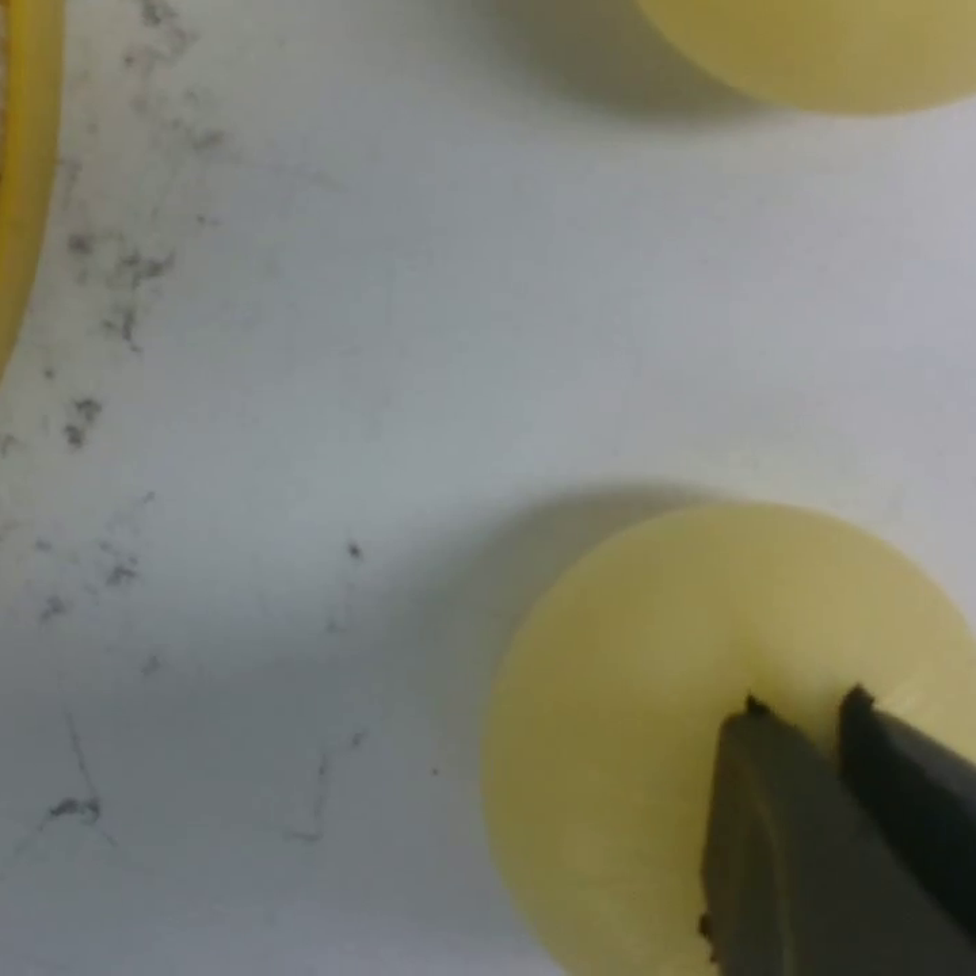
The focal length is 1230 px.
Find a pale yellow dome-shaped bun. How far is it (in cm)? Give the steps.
Pixel: (738, 601)
Opposite edges: (499, 867), (923, 575)
Apparent size = sqrt((923 - 499)**2 + (867 - 575)**2) = 515 px
Real size ~ 5.2 cm
Depth = focal length * real size / apparent size = 1230 * 5.2 / 515 = 12.4 cm
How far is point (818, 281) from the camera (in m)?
0.136
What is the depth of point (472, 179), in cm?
13.8
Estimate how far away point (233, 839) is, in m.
0.161
